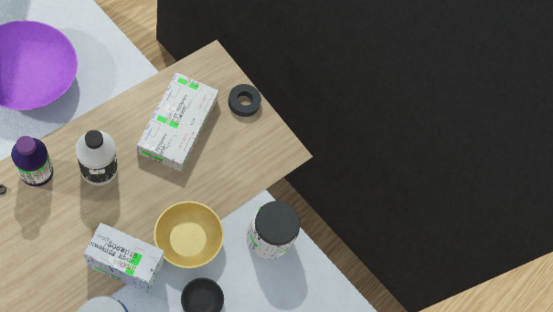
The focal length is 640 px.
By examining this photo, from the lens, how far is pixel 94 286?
1115mm

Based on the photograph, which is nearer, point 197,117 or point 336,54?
point 197,117

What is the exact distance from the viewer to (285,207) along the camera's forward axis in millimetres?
1135

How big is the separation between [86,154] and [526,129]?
0.736m

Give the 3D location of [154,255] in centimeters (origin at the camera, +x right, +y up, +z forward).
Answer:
(-20.3, -16.7, 106.9)

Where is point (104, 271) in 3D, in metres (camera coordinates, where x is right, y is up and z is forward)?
(-0.297, -0.200, 1.103)

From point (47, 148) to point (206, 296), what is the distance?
0.407 meters

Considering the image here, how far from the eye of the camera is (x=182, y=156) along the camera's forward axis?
120.0 centimetres

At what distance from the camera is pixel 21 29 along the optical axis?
4.088 ft

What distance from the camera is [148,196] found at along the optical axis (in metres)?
1.197

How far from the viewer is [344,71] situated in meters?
1.361

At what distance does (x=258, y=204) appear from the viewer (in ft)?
4.044

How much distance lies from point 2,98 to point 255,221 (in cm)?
53.4

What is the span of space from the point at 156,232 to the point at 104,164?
15.1cm

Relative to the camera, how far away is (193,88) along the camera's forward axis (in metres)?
1.261

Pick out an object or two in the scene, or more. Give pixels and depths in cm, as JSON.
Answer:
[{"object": "bottle", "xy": [97, 157], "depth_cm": 109.4}, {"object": "bowl", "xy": [23, 65], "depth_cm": 125.2}]
